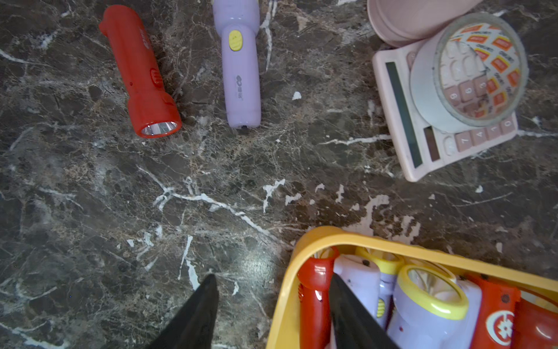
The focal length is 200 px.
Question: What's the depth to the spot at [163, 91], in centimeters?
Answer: 20.1 centimeters

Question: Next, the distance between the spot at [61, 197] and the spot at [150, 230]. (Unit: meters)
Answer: 0.117 meters

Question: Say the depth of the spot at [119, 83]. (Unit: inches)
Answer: 9.0 inches

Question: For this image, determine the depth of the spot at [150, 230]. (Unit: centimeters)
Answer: 24.0 centimeters

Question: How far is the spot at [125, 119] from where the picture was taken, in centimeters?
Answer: 23.2 centimeters

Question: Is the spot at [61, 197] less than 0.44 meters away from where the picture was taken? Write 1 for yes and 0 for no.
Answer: 1

